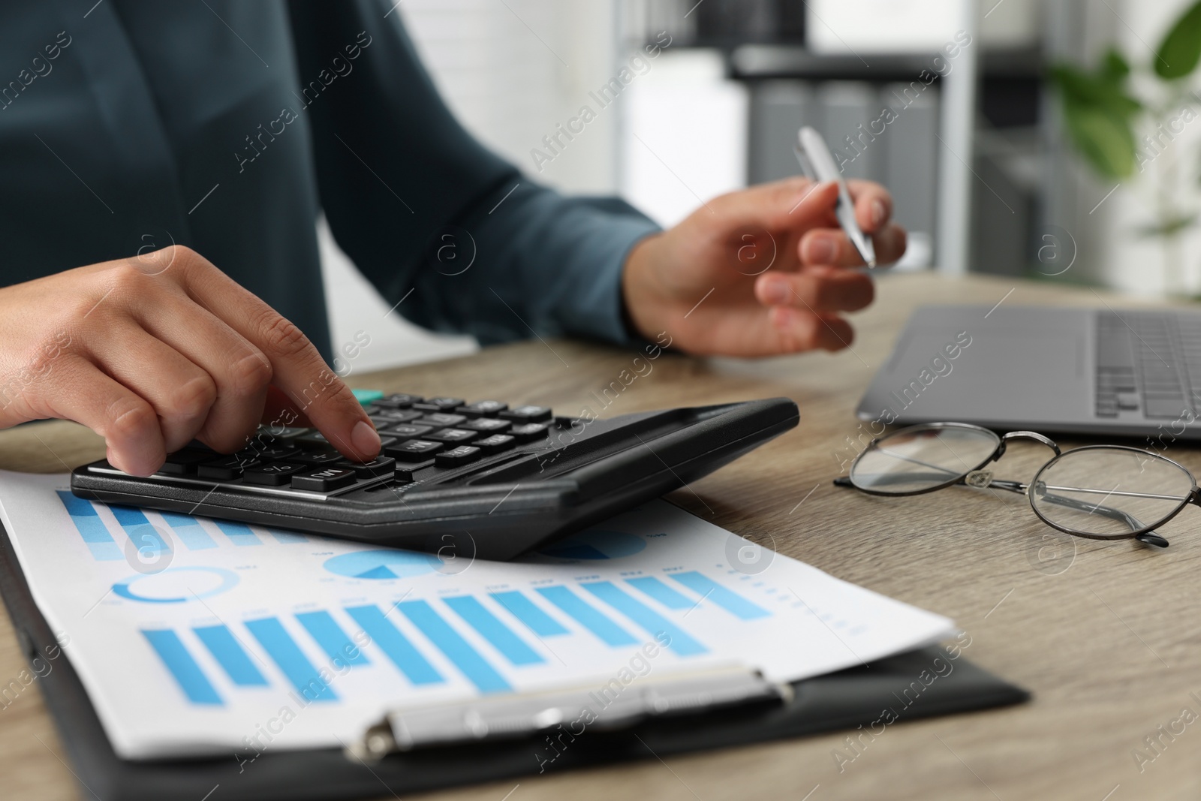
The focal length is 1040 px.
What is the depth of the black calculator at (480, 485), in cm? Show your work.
Edges: (75, 489), (798, 412)
True size: about 31.5 cm
Size in pixels = sqrt((798 - 75)^2 + (489 - 412)^2) = 727 px
Depth = focal length * true size / size in pixels = 1040 * 31.5 / 727 = 45.1 cm
